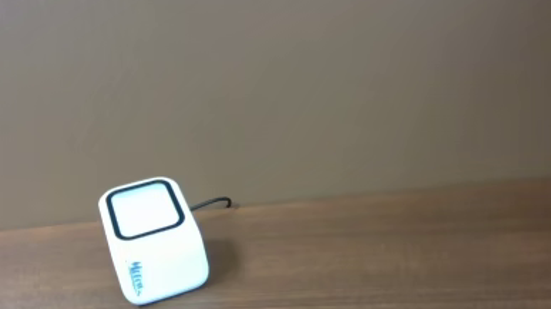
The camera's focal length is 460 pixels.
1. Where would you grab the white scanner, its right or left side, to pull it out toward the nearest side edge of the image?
Left
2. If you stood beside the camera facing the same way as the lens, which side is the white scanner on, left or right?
Left
